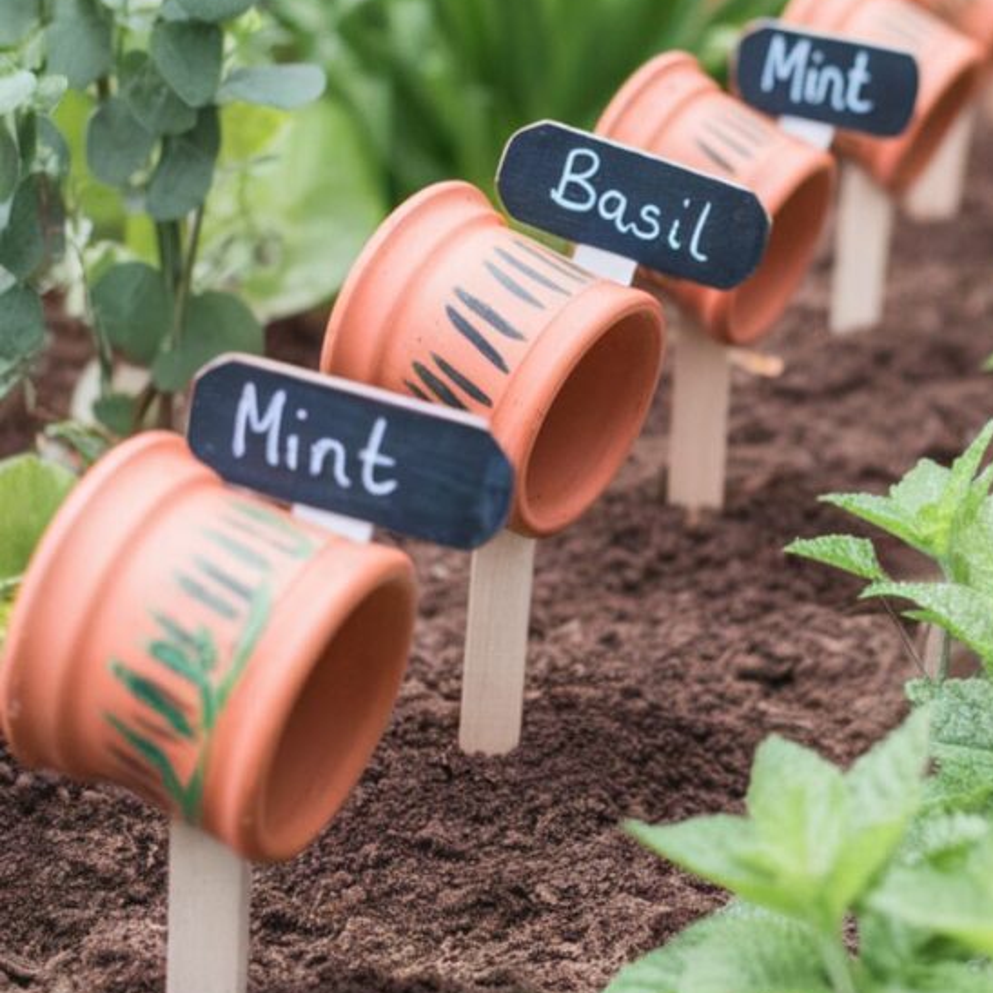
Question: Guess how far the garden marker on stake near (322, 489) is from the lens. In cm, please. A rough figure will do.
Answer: 59

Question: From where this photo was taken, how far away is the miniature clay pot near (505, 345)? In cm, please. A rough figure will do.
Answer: 64

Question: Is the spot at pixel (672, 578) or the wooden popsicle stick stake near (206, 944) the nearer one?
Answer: wooden popsicle stick stake near (206, 944)

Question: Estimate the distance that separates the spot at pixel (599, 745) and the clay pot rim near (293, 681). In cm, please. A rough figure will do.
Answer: 16

